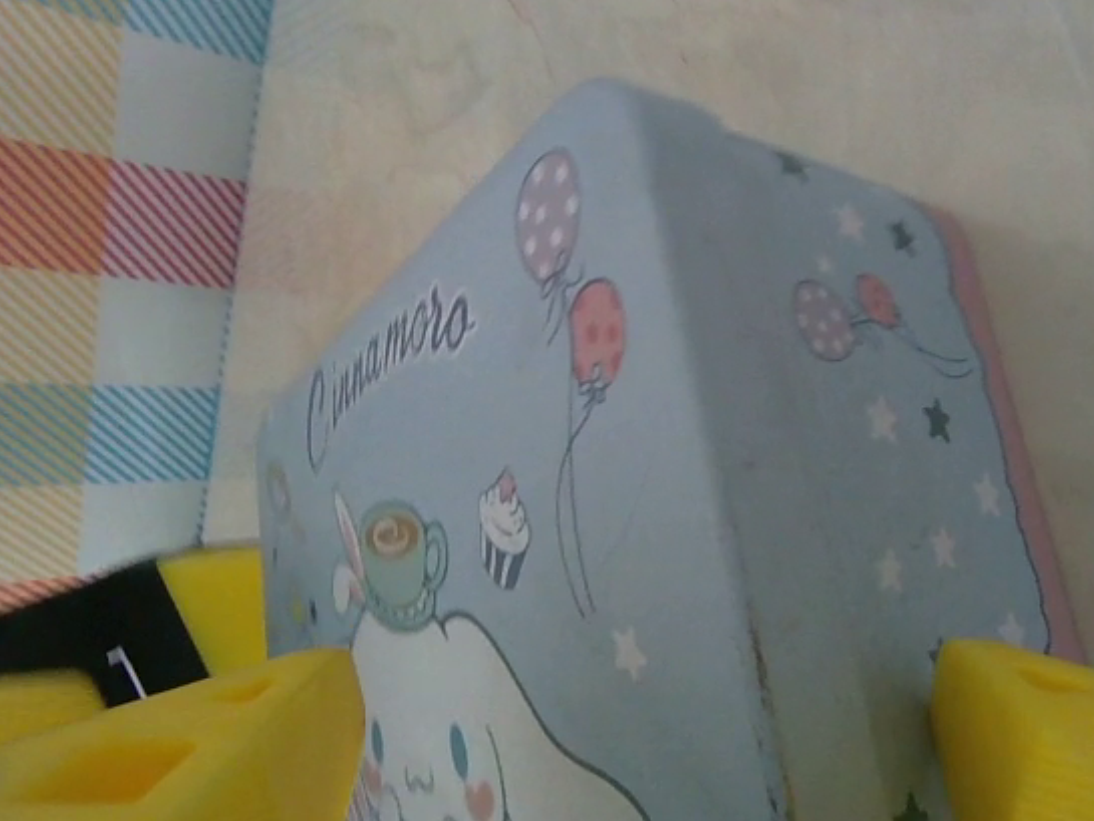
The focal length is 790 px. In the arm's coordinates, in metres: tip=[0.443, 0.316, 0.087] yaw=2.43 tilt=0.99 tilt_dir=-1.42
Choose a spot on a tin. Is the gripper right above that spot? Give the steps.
Tin: at (659, 468)
Where the gripper would land: (641, 687)
Offset right in the image ≈ 0.009 m
Offset up in the image ≈ 0.025 m
Image right, in the arm's axes = (cos(yaw), sin(yaw)) = (cos(2.43), sin(2.43)) = (-0.757, 0.653)
Image up, in the arm's axes = (-sin(yaw), cos(yaw)) = (-0.653, -0.757)
Move = offset right · image right + offset up · image up = 0.009 · (-0.757, 0.653) + 0.025 · (-0.653, -0.757) = (-0.023, -0.013) m
New position = tip + move = (0.443, 0.316) + (-0.023, -0.013) = (0.420, 0.303) m
Length of the move = √((-0.023)² + (-0.013)²) = 0.026 m
Lined up (within 0.02 m)? 0.026 ≥ 0.02, so no
